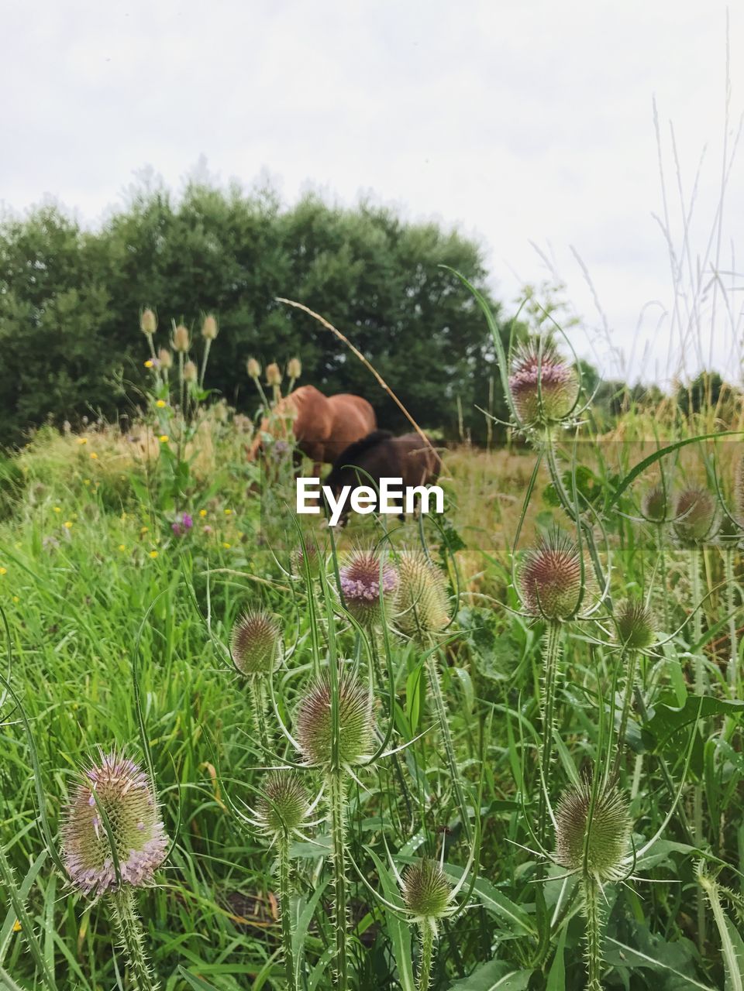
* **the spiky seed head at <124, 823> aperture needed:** 51mm
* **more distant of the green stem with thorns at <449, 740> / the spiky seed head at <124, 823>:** the green stem with thorns
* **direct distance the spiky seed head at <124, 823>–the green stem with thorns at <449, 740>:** 193mm
